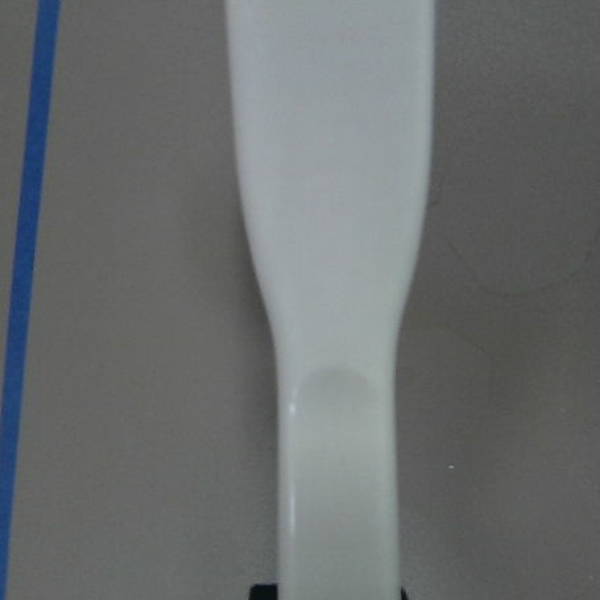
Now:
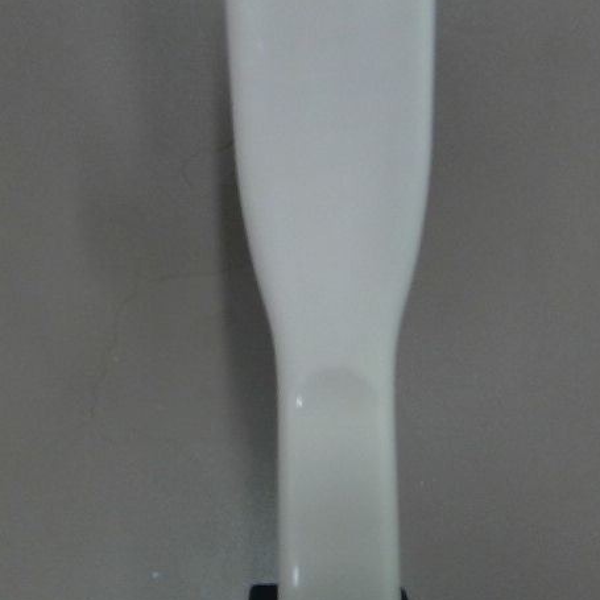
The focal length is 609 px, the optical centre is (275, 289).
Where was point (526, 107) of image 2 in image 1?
out of view
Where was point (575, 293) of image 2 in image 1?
out of view
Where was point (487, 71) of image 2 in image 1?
out of view
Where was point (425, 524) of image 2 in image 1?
out of view
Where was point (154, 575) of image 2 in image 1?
out of view
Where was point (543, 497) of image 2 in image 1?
out of view
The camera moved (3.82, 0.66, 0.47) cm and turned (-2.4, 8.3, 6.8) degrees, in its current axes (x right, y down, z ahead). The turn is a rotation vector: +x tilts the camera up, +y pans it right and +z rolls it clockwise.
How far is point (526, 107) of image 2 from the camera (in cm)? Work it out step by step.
Match in image 1: out of view, so can't triangulate
Depth ≈ 23.5 cm
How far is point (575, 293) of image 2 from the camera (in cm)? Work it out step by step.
Match in image 1: out of view, so can't triangulate
Depth ≈ 24.7 cm
